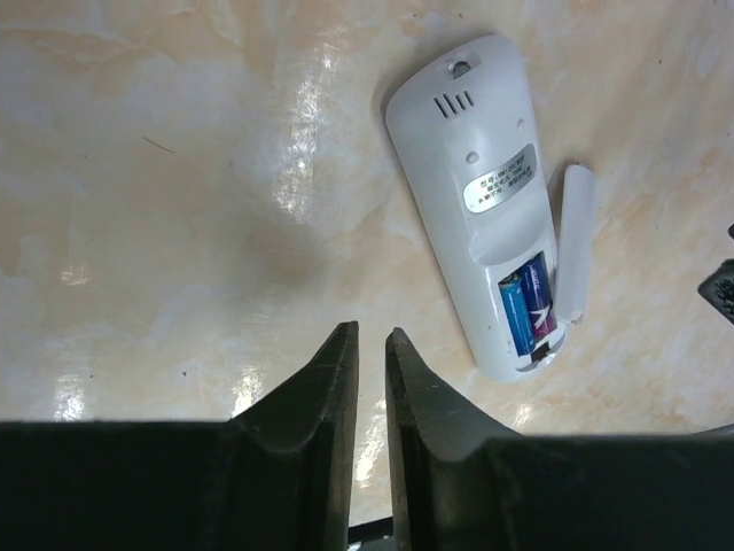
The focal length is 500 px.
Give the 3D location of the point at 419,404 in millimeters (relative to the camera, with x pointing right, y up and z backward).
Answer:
(10, -24, -91)

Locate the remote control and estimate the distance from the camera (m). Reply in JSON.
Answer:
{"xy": [463, 150], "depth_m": 0.138}

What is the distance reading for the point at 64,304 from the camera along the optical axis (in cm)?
12.9

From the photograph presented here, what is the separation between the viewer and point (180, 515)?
0.099ft

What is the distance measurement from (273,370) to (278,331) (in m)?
0.016

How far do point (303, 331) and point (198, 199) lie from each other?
2.34 inches

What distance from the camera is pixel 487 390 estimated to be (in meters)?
0.242

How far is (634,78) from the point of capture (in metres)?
0.188

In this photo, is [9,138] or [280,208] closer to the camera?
[9,138]

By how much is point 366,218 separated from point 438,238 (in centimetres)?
2.5

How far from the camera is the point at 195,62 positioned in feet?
0.383

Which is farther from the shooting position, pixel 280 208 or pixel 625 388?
pixel 625 388

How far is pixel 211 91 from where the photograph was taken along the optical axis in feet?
0.398

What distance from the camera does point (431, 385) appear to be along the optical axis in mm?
101

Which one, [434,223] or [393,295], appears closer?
[434,223]

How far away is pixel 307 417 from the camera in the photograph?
83 mm

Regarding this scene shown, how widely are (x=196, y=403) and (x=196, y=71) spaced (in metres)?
0.103

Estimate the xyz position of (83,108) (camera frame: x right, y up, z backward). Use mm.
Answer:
(-64, 38, -111)
